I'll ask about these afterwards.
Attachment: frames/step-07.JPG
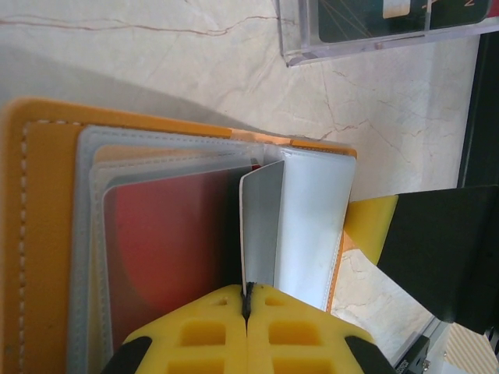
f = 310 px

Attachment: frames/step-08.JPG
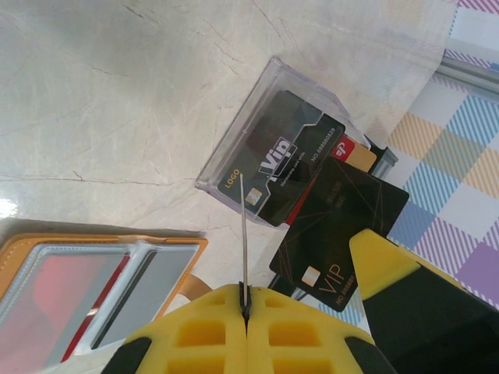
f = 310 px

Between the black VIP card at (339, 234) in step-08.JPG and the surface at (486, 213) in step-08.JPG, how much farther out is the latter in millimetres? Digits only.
414

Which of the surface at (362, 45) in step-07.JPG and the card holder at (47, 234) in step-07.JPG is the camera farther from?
surface at (362, 45) in step-07.JPG

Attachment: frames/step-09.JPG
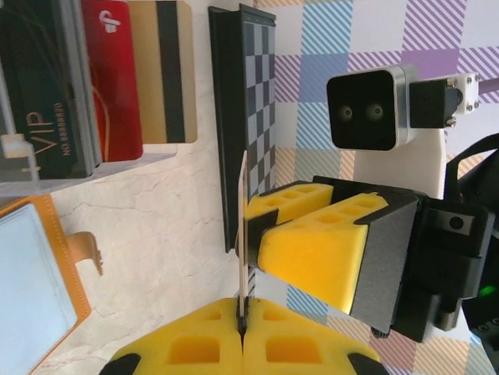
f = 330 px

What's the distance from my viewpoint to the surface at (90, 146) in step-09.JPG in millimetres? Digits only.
165

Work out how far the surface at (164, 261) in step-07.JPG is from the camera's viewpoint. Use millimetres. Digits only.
91

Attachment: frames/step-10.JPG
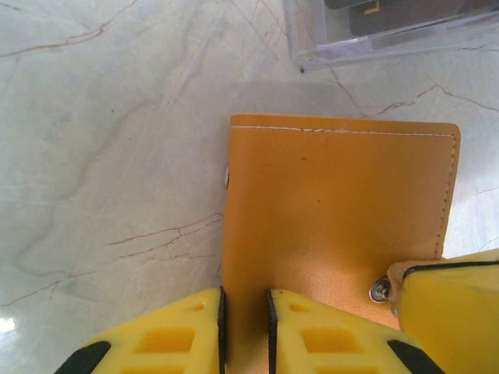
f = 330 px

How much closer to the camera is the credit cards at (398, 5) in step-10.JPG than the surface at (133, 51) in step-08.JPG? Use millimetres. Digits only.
47

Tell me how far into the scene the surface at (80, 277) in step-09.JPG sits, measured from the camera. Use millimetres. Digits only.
239

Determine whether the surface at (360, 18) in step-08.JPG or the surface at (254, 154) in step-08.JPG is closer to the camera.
surface at (254, 154) in step-08.JPG

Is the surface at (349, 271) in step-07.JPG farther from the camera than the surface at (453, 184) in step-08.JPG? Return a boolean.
false

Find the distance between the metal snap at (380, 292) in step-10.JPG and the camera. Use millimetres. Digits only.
98

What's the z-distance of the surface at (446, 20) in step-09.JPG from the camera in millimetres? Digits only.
556

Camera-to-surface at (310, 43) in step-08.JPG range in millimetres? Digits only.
232

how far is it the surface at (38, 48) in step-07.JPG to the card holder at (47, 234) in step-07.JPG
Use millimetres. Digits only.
41

